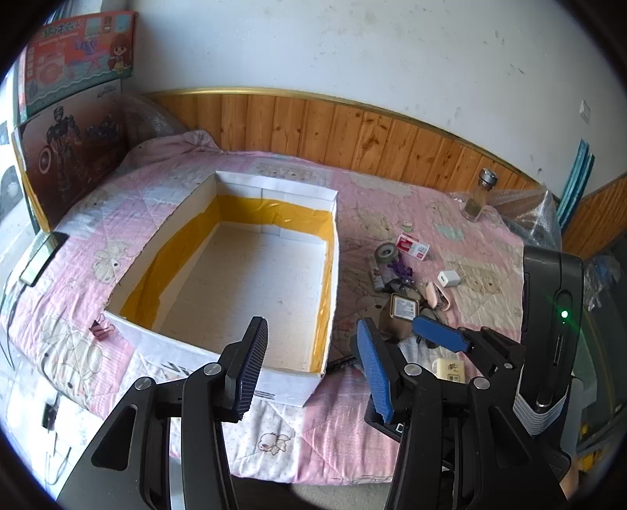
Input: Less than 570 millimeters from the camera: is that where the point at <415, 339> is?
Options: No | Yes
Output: Yes
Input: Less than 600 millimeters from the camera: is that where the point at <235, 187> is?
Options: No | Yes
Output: Yes
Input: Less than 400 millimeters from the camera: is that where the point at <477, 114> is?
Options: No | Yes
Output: No
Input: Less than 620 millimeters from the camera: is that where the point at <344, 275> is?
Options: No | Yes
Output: Yes
